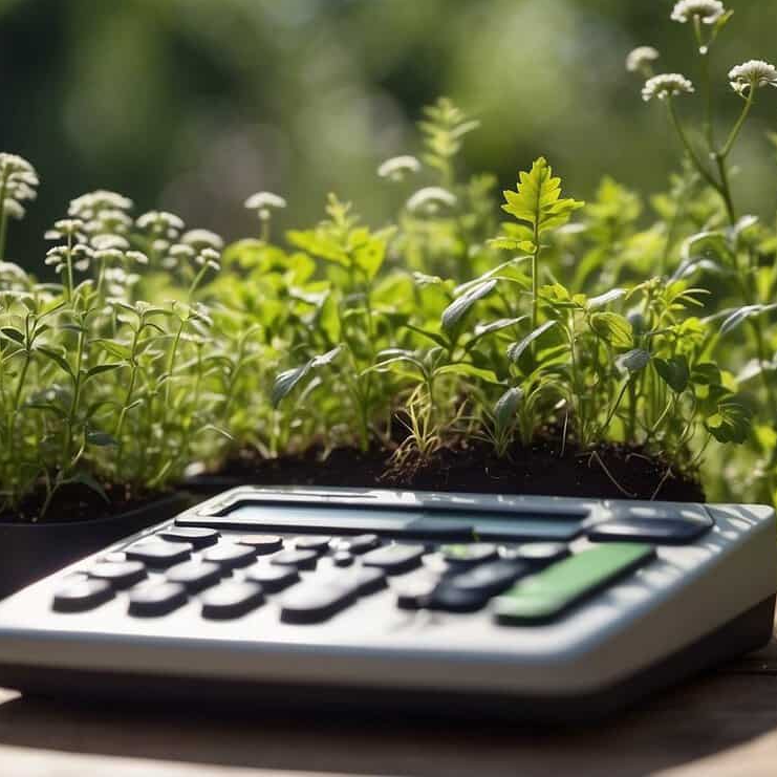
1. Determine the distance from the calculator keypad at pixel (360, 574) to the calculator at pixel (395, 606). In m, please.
The distance from the calculator keypad at pixel (360, 574) to the calculator at pixel (395, 606) is 0.013 metres.
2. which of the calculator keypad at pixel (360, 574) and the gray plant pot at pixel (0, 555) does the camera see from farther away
From the camera's viewpoint, the farther of the calculator keypad at pixel (360, 574) and the gray plant pot at pixel (0, 555) is the gray plant pot.
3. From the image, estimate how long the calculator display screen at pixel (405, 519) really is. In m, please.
The estimated length of the calculator display screen at pixel (405, 519) is 0.080 metres.
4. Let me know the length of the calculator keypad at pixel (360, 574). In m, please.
At full length, the calculator keypad at pixel (360, 574) measures close to 0.134 metres.
